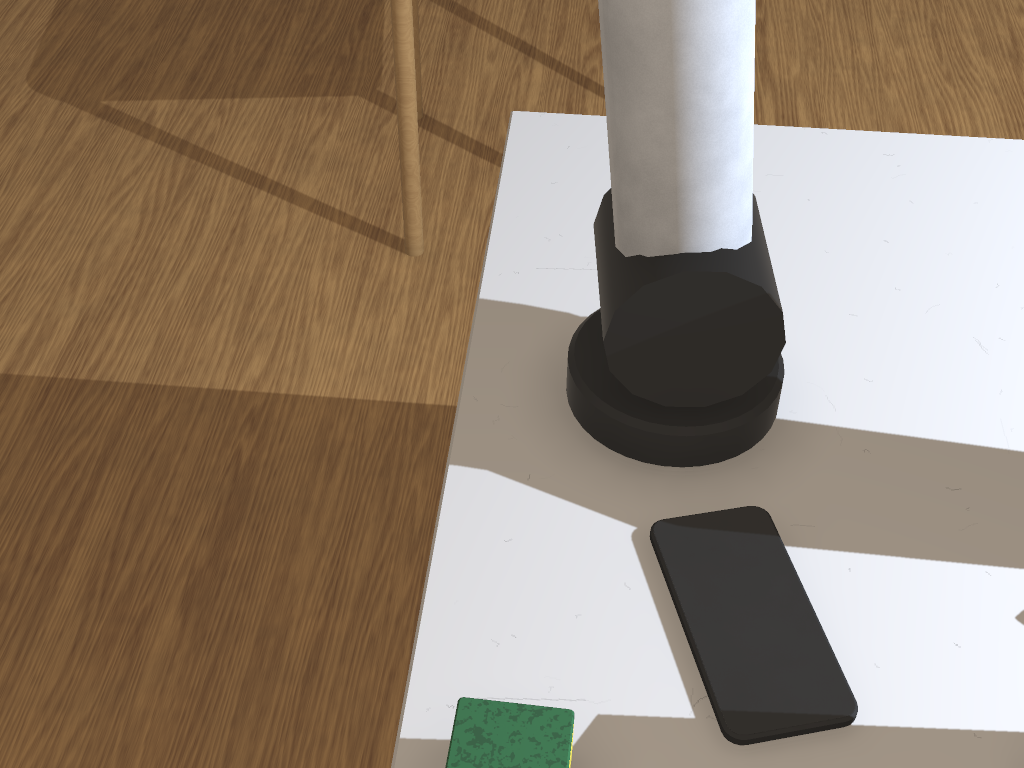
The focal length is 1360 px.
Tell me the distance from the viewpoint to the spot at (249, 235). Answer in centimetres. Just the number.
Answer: 206.3
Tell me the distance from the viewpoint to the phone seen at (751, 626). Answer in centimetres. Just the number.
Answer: 73.9
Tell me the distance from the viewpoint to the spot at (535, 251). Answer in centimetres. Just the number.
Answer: 99.9
